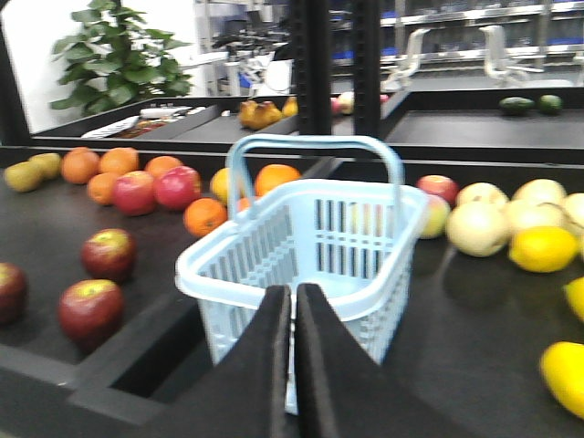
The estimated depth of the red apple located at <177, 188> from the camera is 93.2 centimetres.
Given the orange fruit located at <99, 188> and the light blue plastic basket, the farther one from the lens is the orange fruit.
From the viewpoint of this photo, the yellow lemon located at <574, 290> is 52.7 centimetres away.
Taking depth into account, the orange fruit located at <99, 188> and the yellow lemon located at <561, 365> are 93.1 centimetres apart.
